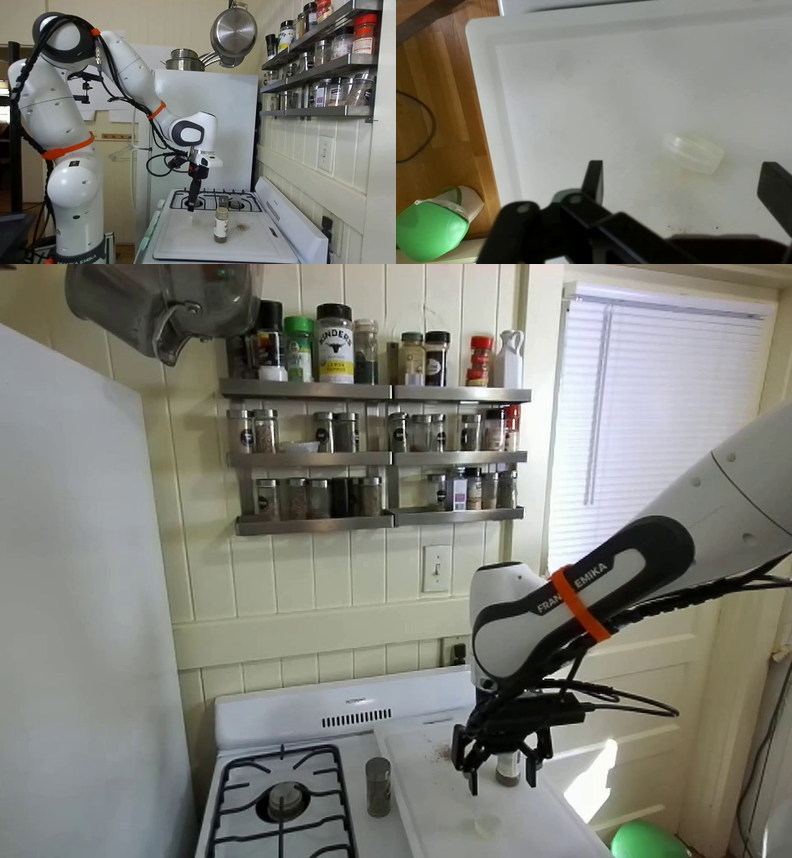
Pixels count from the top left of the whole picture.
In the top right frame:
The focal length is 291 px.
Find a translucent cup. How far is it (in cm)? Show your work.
Location: (694, 153)
Endpoints: (665, 137), (718, 166)
Apparent size = sqrt((718 - 665)**2 + (166 - 137)**2) = 60 px
Physical size ~ 5.2 cm
Depth = focal length * physical size / apparent size = 291 * 5.2 / 60 = 25.2 cm
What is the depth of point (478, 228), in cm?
136.6
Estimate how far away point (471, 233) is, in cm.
137.3
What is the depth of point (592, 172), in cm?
13.7
